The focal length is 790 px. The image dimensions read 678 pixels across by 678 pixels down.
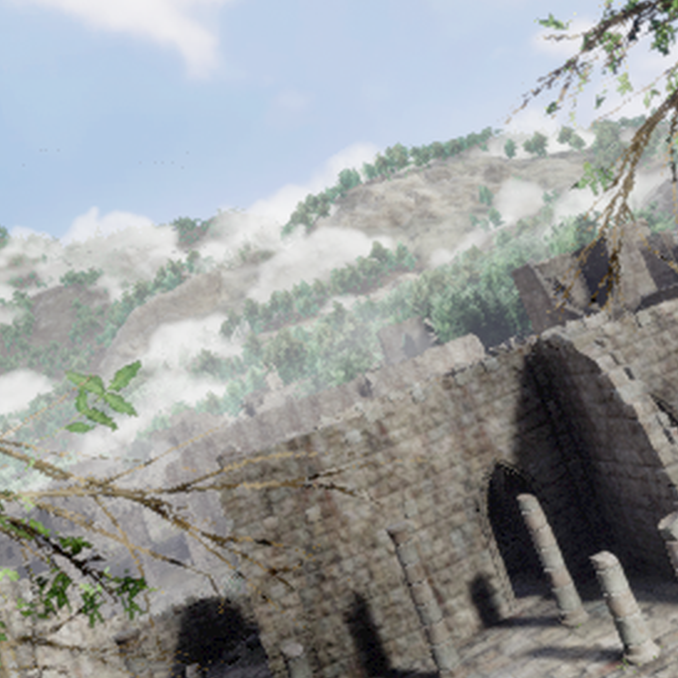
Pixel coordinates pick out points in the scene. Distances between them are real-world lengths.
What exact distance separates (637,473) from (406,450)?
646cm

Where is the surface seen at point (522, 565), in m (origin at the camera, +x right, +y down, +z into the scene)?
(5.99, 7.24, 26.38)

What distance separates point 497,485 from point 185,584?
134ft

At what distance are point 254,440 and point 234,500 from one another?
49980 millimetres

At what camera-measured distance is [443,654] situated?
20.1 meters

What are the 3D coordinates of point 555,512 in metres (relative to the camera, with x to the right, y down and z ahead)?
(6.44, 5.07, 23.99)

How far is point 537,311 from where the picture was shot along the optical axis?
47.5m

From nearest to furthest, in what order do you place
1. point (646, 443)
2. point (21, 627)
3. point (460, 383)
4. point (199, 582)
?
point (646, 443), point (460, 383), point (21, 627), point (199, 582)

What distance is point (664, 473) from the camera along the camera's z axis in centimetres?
1919

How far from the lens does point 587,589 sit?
75.0ft

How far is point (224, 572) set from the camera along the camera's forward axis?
6588cm

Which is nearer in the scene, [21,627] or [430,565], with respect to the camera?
[430,565]

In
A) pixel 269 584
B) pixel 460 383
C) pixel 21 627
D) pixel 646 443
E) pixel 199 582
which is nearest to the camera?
pixel 646 443

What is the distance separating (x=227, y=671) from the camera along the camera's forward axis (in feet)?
93.4

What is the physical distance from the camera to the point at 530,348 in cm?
2464

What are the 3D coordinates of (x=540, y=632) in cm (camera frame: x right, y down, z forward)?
(523, 751, 2118)

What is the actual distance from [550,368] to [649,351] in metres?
3.71

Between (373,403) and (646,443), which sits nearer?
(646,443)

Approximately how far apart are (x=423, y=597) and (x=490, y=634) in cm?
364

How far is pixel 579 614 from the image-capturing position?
20.7 m

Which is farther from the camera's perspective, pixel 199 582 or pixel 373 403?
pixel 199 582

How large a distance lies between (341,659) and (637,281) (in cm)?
3024

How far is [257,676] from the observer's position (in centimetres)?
2648
